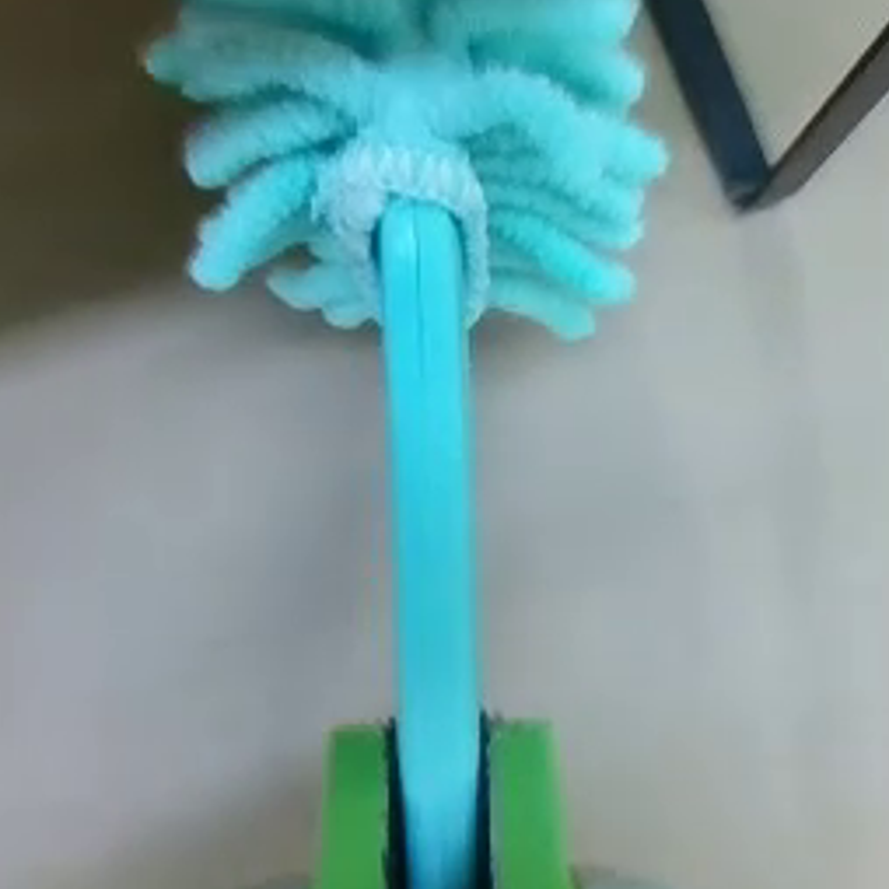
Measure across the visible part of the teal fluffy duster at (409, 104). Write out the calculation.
True size ≈ 5.8 cm
Edge pixels: (190, 142), (638, 66)
Size in the image = √((638 - 190)² + (142 - 66)²) = 454 px
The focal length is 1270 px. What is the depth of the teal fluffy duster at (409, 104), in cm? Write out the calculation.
Distance = focal length · true size / size in the image = 1270 · 5.8 / 454 = 16.2 cm
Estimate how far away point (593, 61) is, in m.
0.156
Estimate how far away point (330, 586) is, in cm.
23.1
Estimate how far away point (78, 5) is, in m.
0.251
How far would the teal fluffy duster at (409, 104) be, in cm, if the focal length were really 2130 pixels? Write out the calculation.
Distance = focal length · true size / size in the image = 2130 · 5.8 / 454 = 27.2 cm
